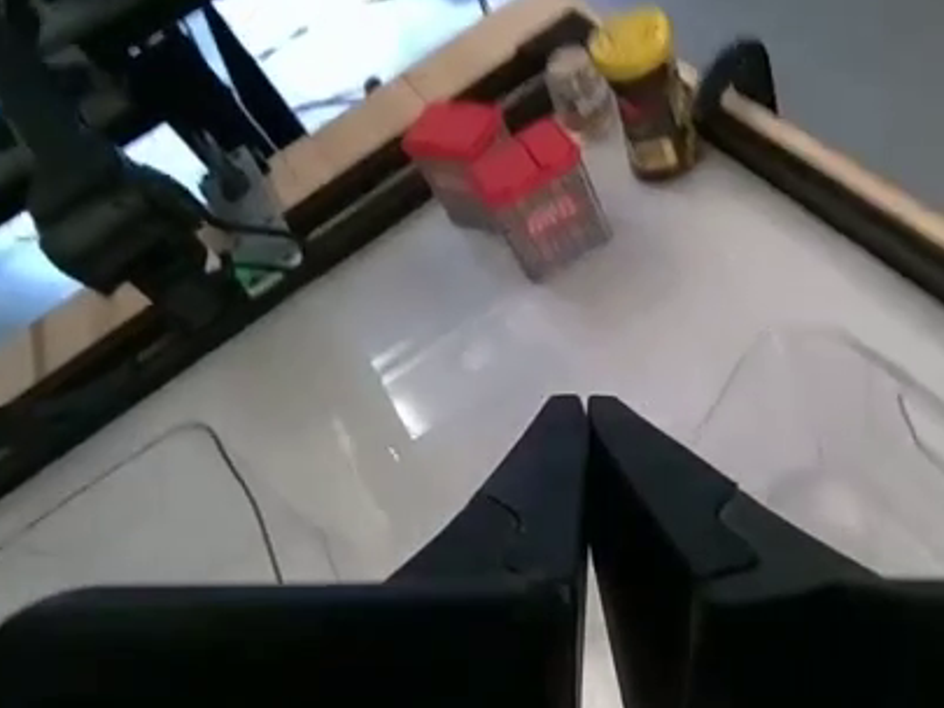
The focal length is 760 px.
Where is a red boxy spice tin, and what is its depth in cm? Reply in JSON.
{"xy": [534, 187], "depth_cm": 45.5}
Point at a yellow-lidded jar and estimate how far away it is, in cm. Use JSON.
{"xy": [632, 50], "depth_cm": 45.0}
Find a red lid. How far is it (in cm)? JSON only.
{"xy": [455, 129], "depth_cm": 50.3}
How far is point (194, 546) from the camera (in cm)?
47.8
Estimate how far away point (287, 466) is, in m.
0.491
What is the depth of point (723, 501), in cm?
7.2
